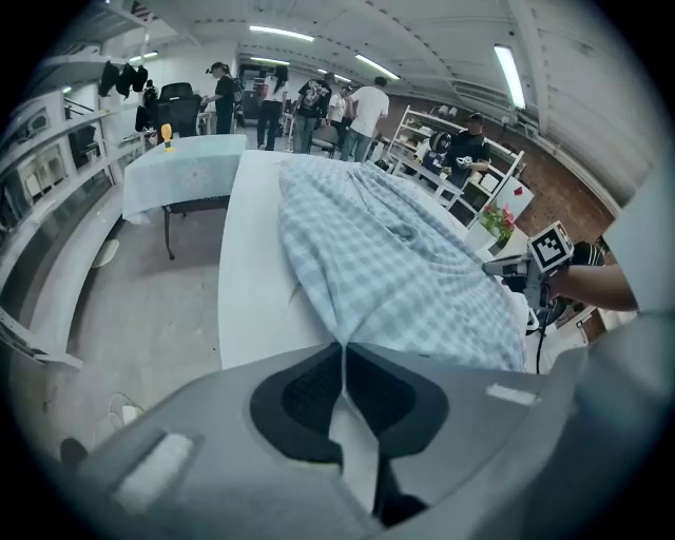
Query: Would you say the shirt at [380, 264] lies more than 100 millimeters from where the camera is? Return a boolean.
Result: true
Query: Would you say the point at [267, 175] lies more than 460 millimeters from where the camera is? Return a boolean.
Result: false
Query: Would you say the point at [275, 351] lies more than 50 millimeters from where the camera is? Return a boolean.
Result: true
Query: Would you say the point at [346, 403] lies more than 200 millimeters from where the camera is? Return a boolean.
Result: false
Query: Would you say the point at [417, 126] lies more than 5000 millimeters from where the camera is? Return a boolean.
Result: false
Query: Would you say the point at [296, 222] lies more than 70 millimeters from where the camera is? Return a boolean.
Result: true
